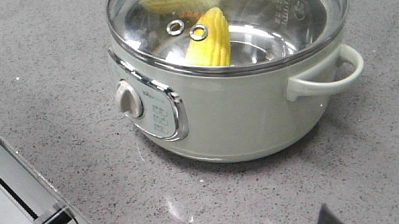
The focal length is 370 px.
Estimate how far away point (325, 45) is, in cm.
32.4
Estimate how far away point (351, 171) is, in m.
0.399
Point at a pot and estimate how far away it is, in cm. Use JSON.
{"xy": [237, 118], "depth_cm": 34.0}
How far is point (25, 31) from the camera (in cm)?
63.5
